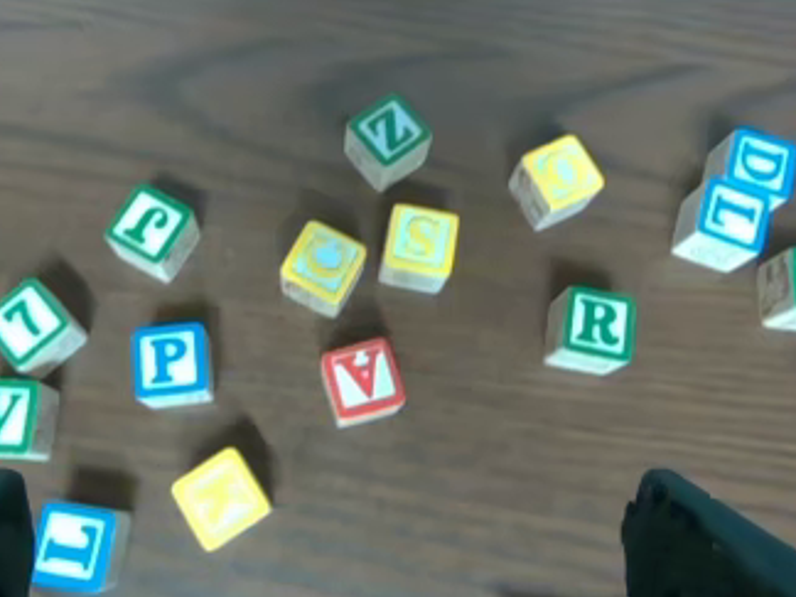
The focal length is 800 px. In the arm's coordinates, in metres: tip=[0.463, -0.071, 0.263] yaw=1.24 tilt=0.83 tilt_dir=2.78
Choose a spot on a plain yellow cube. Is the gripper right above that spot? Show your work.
Plain yellow cube: pixel (224, 495)
Spot straight below the gripper: (298, 535)
Gap right in the image ≈ -0.030 m
Gap up in the image ≈ 0.014 m
Image right, in the arm's axes = (cos(yaw), sin(yaw)) = (cos(1.24), sin(1.24)) = (0.325, 0.946)
Image up, in the arm's axes = (-sin(yaw), cos(yaw)) = (-0.946, 0.325)
Move = gap right × image right + gap up × image up = -0.030 × (0.325, 0.946) + 0.014 × (-0.946, 0.325) = (-0.023, -0.024) m
Target = tip + move = (0.463, -0.071) + (-0.023, -0.024) = (0.440, -0.095) m
Distance to move = √((-0.023)² + (-0.024)²) = 0.033 m
Lined up (within 0.02 m)? 0.033 ≥ 0.02, so no
